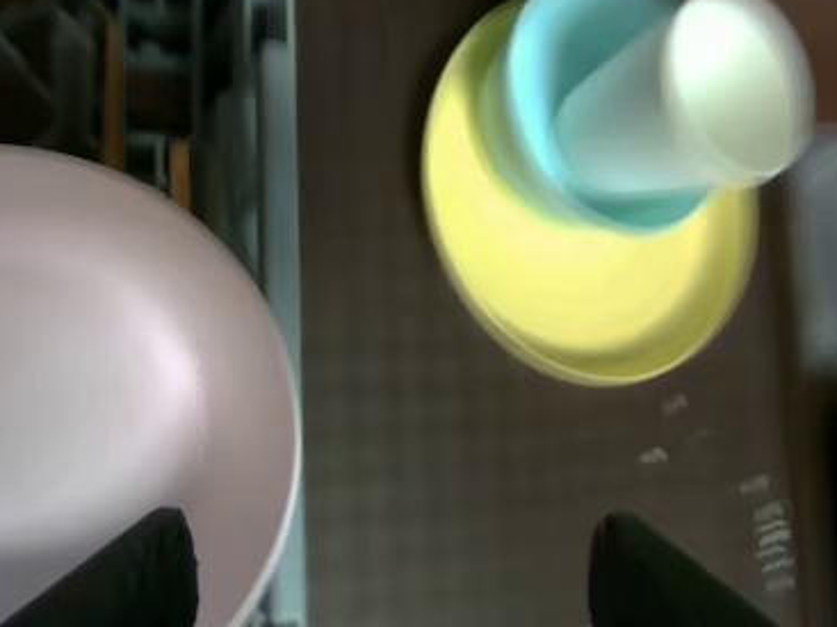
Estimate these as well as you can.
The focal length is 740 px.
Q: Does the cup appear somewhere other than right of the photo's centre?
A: no
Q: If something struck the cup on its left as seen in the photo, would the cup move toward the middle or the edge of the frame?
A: the edge
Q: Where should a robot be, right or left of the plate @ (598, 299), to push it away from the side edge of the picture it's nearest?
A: right
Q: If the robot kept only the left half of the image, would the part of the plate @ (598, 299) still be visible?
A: no
